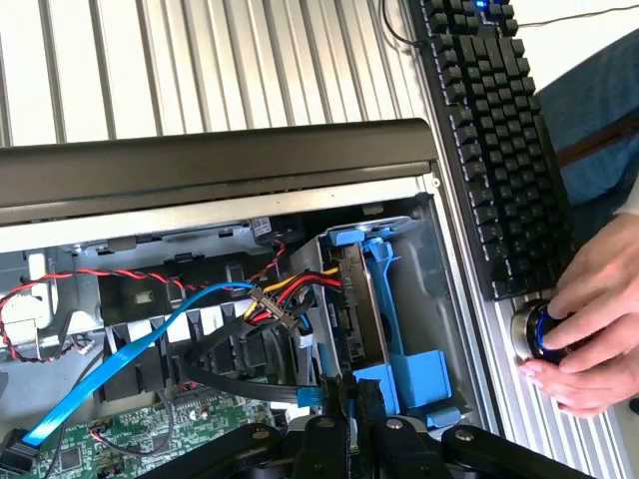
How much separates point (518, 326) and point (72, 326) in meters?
0.394

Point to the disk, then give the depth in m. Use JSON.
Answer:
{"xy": [358, 304], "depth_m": 0.209}

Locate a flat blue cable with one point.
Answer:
[109, 366]

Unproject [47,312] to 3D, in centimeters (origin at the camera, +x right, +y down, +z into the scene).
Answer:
(-11.2, 2.8, 16.1)

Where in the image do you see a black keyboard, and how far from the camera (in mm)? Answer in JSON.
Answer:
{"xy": [489, 131], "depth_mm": 413}

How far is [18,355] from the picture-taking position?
19.3 cm

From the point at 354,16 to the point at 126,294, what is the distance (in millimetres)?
379

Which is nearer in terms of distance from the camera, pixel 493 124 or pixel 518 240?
pixel 518 240

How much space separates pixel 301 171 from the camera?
19.4 cm

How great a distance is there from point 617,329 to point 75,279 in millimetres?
408

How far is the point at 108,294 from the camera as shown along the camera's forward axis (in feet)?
0.728

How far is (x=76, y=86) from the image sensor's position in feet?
1.108

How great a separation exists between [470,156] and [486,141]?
0.088 feet

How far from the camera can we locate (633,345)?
33.0 centimetres

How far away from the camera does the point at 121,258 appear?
8.60 inches

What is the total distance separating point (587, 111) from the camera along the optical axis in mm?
414

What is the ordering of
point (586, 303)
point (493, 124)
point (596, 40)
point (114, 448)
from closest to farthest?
point (114, 448) < point (586, 303) < point (493, 124) < point (596, 40)

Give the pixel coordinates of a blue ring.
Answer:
(534,334)

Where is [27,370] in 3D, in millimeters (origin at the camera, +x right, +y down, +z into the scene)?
(-210, 91, 279)

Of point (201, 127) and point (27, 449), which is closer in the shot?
point (27, 449)

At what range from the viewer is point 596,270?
0.330m
